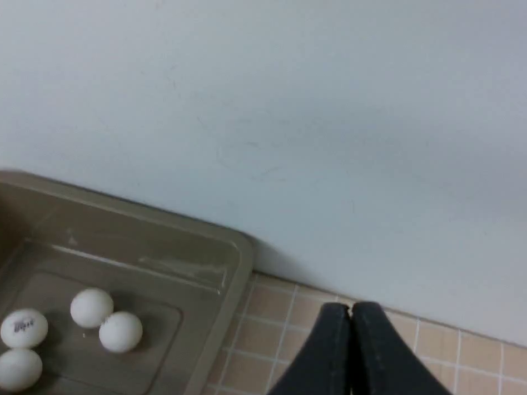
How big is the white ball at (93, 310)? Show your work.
True size ≈ 3.9 cm
Edge pixels: (77, 294), (104, 320)
Size in the image = √((104 − 77)² + (320 − 294)²) = 37 px
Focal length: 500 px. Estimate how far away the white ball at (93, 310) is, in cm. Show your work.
Distance = focal length × true size ÷ size in the image = 500 × 3.9 ÷ 37 = 52.7 cm
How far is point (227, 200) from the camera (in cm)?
46.4
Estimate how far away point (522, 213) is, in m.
0.367
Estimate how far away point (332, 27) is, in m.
0.273
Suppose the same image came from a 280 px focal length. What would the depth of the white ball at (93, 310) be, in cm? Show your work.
Distance = focal length × true size ÷ size in the image = 280 × 3.9 ÷ 37 = 29.5 cm
